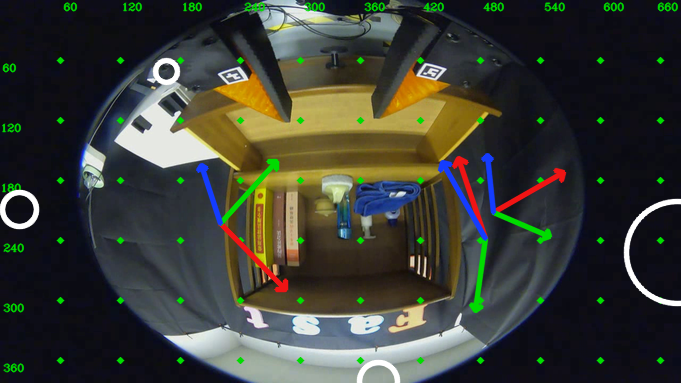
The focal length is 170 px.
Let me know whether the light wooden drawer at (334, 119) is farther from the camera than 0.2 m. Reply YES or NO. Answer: YES
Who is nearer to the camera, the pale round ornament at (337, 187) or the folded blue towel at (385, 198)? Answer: the pale round ornament
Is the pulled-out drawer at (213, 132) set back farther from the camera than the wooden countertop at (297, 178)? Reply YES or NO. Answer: NO
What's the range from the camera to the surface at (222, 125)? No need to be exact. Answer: 0.31 m
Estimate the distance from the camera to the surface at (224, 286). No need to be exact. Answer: 0.78 m
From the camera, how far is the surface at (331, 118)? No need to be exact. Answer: 0.38 m
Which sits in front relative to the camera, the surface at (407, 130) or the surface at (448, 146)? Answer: the surface at (448, 146)
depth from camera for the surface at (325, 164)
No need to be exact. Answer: 0.51 m
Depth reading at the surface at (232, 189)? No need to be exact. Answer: 0.38 m
